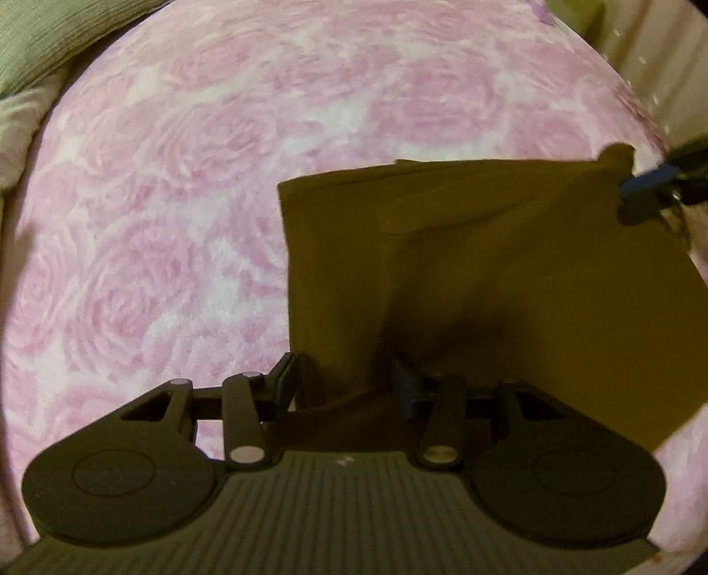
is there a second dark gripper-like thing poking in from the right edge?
Yes, at the right edge.

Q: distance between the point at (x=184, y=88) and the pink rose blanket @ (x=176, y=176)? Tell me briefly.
About 148 millimeters apart.

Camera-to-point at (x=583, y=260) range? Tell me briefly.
163 millimeters, roughly.

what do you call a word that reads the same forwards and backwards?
It's called a palindrome.

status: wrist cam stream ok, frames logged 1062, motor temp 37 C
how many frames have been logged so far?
1062 frames have been logged.

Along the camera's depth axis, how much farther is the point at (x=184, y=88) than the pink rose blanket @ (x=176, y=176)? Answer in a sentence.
The point at (x=184, y=88) is farther by 50 millimeters.

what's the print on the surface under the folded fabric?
It's a floral print of large pink roses on a pale background.

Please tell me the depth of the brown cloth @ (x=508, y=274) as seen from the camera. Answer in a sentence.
The depth is 160 millimeters.

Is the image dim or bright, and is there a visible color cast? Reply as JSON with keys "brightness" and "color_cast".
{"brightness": "somewhat dim", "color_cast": "yellowish"}

